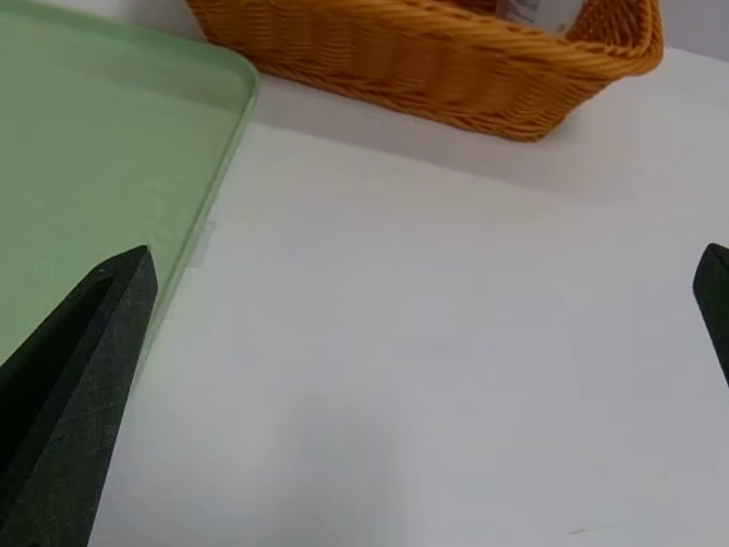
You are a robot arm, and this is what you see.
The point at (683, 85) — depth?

approx. 53 cm

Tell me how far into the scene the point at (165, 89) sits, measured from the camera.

approx. 42 cm

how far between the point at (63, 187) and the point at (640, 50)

approx. 31 cm

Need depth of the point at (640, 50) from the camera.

approx. 37 cm

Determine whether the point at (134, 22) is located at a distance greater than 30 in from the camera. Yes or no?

no

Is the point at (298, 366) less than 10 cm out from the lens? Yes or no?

no

